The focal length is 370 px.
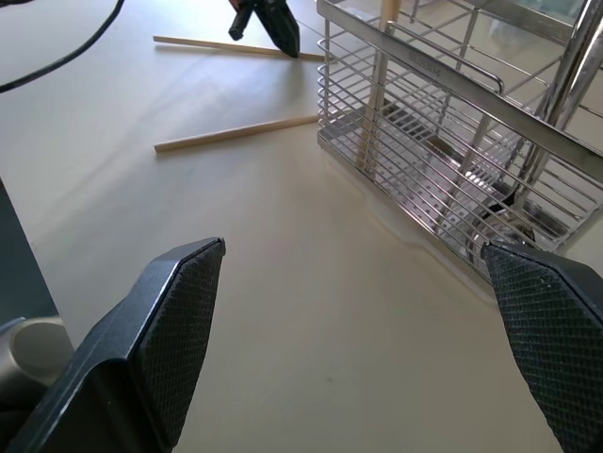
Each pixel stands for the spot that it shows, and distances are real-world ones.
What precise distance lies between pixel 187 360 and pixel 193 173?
291mm

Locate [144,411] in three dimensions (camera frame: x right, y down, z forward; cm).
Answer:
(-2.5, 3.0, 6.0)

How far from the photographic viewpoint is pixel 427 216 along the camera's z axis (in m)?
0.293

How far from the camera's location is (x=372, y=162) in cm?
30.9

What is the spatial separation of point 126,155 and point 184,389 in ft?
1.113

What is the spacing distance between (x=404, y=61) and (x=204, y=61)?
1.074ft

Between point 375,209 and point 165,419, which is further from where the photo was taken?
point 375,209

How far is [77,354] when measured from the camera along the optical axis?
5.9cm

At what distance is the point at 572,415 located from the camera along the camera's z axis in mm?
66

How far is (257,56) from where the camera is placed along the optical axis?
0.462 m

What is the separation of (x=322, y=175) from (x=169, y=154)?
0.151 meters

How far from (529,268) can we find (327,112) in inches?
11.10

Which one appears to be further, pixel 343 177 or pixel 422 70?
pixel 343 177

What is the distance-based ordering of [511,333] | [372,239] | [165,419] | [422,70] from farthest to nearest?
1. [372,239]
2. [422,70]
3. [511,333]
4. [165,419]

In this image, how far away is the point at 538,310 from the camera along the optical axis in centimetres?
7.7

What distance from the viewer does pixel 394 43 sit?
0.204 m

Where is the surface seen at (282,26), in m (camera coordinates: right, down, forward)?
(-0.016, -0.229, 0.423)

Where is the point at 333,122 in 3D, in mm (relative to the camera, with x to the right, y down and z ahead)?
(35, -98, 347)

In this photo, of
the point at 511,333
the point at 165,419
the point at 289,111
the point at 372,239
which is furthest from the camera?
the point at 289,111

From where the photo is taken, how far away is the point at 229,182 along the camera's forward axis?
335 millimetres

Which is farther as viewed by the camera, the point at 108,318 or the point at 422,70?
the point at 422,70

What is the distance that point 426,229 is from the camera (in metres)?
0.275

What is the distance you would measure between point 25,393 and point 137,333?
40.1cm
